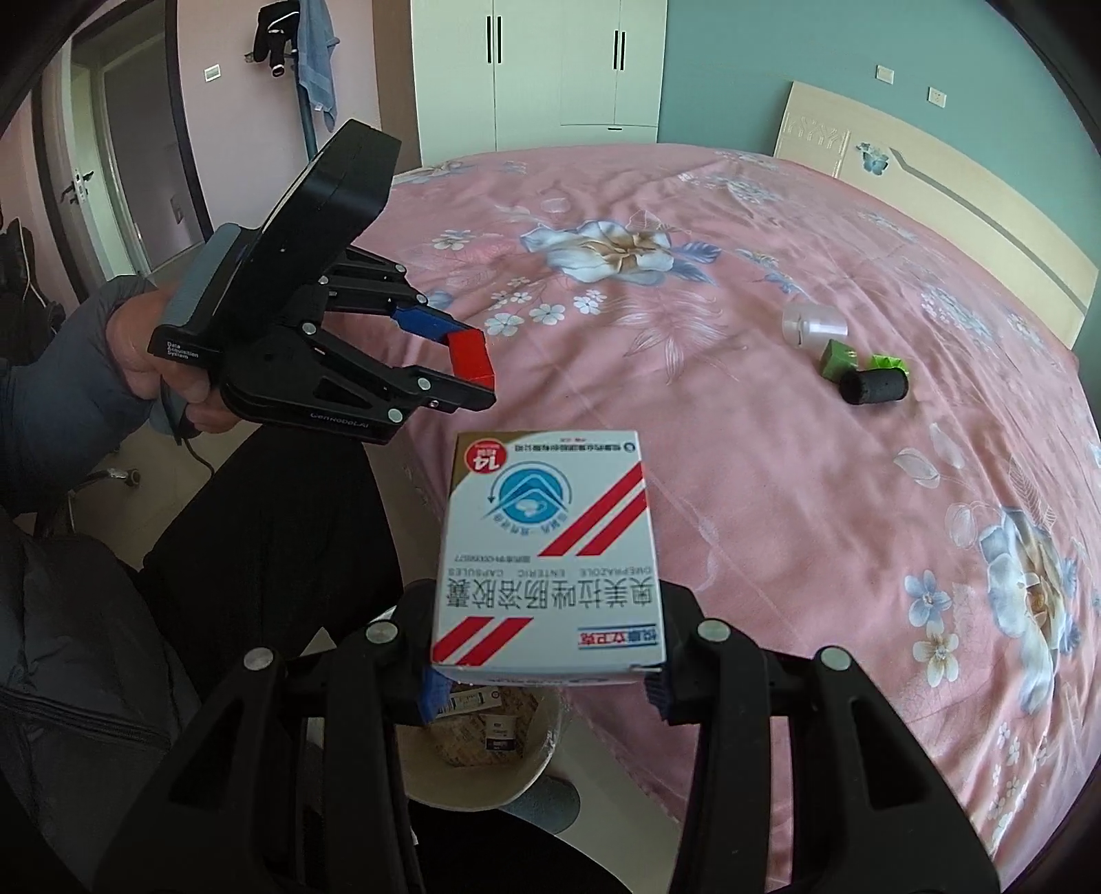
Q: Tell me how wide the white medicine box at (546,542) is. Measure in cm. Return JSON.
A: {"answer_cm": 4.3}
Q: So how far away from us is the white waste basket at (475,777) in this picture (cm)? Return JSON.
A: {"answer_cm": 41.8}
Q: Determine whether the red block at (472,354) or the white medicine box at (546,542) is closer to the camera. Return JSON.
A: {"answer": "white medicine box"}
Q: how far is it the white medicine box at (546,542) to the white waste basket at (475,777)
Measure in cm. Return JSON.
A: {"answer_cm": 53.2}
